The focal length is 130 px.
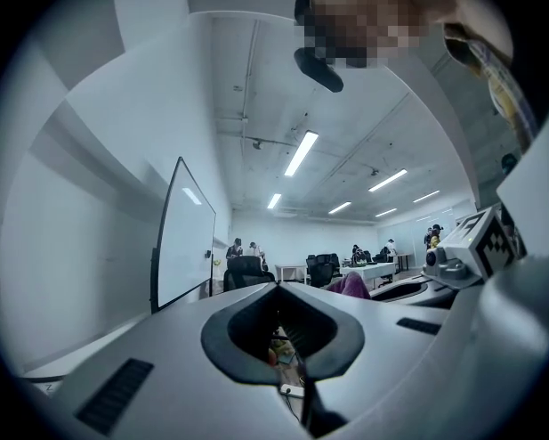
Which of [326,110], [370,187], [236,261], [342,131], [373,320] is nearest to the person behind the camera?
[373,320]

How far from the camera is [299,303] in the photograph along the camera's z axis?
8.3 centimetres

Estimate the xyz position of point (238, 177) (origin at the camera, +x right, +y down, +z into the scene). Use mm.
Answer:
(-973, -1155, 3503)

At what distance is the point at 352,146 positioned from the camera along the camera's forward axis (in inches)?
97.24

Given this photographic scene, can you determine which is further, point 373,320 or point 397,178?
point 397,178

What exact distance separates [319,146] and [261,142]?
1.281 m

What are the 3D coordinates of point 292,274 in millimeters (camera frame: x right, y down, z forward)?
(631, 1955, 4569)

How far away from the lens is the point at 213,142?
191.0cm

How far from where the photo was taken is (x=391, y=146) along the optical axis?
2.273 m

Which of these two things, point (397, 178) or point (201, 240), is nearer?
point (201, 240)

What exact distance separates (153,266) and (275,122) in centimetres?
251.4

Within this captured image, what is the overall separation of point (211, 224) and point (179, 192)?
93.4 cm

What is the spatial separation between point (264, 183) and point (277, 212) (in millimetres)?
1522

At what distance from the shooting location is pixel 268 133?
2.230 metres

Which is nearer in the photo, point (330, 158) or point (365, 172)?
point (330, 158)

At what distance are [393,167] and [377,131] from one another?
166.8cm

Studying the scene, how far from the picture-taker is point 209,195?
6.885ft

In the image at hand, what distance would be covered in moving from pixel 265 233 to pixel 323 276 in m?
3.004

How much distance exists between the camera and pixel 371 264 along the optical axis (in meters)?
2.685

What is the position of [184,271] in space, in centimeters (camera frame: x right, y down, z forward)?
(-66.1, 38.0, 85.1)

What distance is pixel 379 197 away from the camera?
14.691ft

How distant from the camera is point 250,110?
1748 millimetres

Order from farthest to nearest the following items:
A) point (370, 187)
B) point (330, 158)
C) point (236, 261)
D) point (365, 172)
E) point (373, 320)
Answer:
point (370, 187)
point (365, 172)
point (330, 158)
point (236, 261)
point (373, 320)
